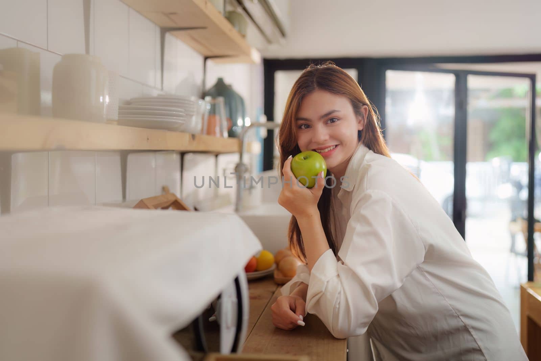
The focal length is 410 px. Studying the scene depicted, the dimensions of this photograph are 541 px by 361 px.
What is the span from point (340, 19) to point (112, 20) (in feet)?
7.10

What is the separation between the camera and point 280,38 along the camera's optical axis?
2.54 m

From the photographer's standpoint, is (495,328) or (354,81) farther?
(354,81)

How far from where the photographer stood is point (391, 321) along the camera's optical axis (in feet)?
3.71

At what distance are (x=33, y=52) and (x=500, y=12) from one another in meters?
3.08

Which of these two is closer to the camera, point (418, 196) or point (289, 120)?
point (418, 196)

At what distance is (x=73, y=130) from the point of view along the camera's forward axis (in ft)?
2.24

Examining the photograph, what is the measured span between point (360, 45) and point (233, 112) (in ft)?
4.85

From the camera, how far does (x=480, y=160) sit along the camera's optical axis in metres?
3.26

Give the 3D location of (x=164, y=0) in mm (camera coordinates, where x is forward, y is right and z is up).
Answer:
(1188, -308, 524)

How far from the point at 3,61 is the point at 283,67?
8.65 ft

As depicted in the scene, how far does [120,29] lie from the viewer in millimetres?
1211

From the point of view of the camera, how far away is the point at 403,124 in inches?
124

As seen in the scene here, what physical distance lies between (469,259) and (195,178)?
1223mm

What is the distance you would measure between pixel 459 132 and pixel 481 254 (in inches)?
41.7

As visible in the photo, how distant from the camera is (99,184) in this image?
3.65 ft

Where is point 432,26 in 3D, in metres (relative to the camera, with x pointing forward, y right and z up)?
(2.90, 1.15, 1.09)

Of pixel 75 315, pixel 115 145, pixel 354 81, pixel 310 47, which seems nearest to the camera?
pixel 75 315

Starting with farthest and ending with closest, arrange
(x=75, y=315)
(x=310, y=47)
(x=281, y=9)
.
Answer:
(x=310, y=47)
(x=281, y=9)
(x=75, y=315)

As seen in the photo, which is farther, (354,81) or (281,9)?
(281,9)

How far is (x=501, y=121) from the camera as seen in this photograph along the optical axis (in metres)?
3.30

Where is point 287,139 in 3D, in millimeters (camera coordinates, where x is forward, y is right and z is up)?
(1416, 59, 142)

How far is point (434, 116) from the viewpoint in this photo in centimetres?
314
